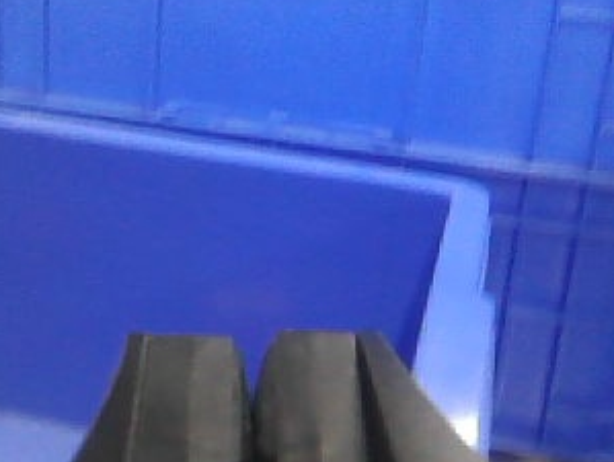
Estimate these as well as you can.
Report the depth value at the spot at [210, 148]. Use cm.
49.3 cm.
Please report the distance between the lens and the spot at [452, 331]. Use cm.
34.5 cm.
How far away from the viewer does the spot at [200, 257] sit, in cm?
50.6 cm.
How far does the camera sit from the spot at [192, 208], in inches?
19.6 in.
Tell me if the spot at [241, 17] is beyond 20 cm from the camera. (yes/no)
Yes.
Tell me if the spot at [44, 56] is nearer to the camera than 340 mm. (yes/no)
No.
